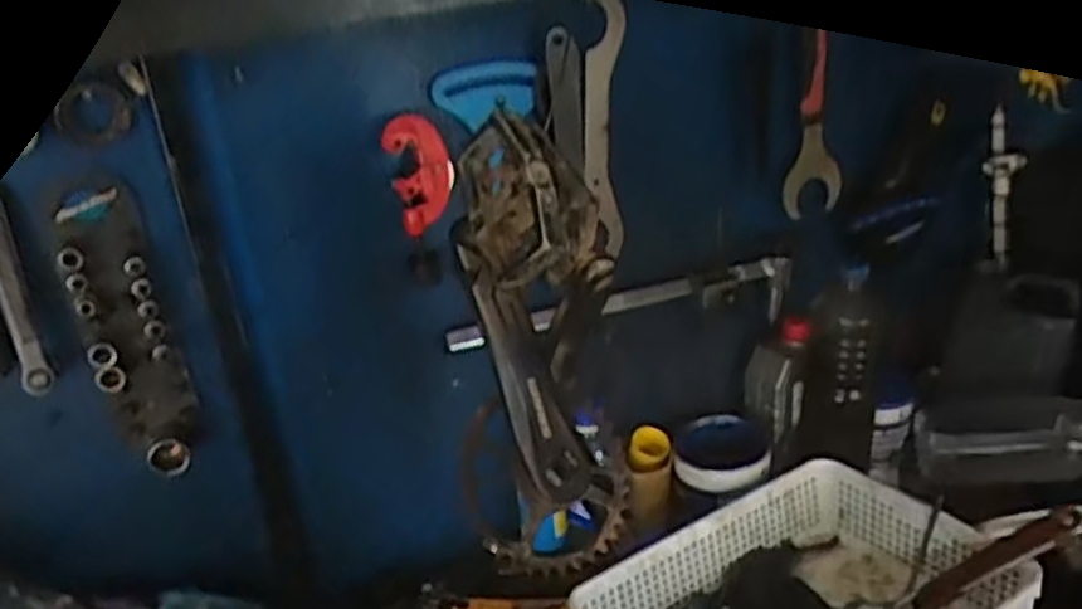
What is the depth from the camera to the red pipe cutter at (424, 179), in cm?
82.3
